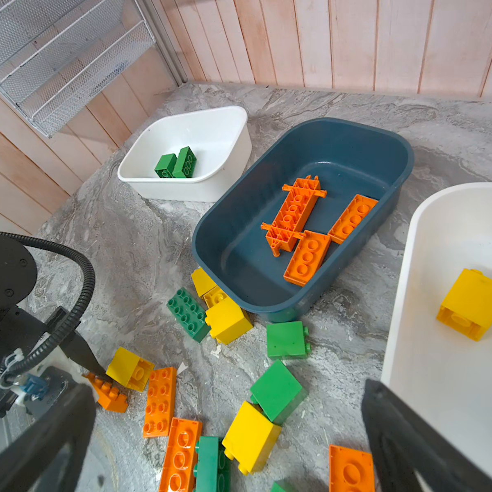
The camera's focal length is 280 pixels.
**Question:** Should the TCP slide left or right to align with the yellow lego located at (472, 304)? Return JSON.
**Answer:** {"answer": "right"}

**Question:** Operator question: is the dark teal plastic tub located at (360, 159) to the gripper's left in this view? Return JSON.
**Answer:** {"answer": false}

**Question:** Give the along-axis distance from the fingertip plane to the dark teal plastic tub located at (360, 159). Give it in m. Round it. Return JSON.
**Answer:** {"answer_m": 0.29}

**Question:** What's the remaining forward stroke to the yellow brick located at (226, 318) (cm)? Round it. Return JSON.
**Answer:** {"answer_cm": 17}

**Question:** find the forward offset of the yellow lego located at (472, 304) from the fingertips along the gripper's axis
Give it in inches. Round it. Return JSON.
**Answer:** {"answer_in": 4}

